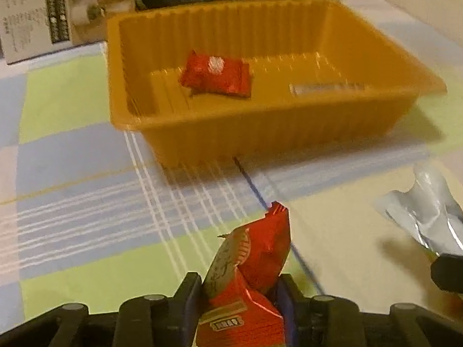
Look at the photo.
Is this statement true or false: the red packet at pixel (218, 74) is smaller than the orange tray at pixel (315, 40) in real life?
True
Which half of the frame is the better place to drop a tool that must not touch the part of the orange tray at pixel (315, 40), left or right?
Left
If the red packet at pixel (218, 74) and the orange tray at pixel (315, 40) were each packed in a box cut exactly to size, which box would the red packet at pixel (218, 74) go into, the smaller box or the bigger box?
The smaller box
